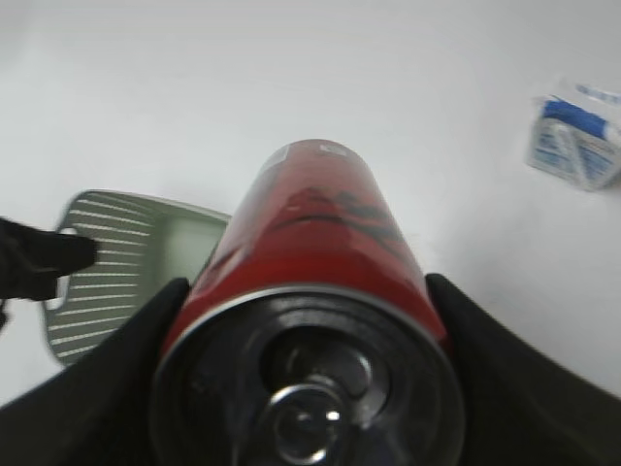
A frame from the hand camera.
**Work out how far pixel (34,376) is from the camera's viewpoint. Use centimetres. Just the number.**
55.4

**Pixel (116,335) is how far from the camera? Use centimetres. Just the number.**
9.1

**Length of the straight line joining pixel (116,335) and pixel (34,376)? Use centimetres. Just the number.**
56.7

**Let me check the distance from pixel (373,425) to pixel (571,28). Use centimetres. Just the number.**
46.0

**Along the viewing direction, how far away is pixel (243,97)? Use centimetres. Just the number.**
52.7

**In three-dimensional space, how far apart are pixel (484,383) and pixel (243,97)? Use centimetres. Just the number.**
48.5

